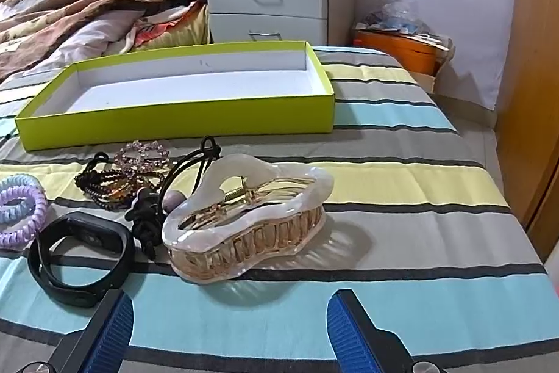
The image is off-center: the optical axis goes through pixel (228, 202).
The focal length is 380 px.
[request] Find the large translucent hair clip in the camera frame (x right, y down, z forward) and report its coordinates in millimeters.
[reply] [-3, 13, 170]
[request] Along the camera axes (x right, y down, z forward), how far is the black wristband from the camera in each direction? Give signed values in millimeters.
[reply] [-70, 18, 202]
